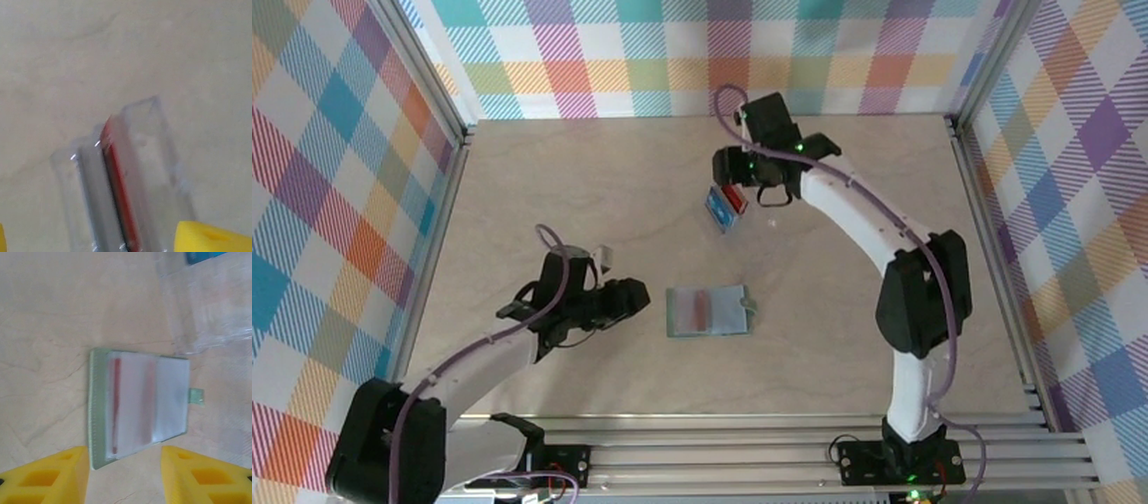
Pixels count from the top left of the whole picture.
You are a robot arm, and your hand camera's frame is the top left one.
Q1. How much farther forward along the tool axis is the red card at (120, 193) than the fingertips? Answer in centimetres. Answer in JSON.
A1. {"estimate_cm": 14.2}

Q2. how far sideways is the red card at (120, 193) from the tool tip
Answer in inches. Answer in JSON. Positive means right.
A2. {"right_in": 1.2}

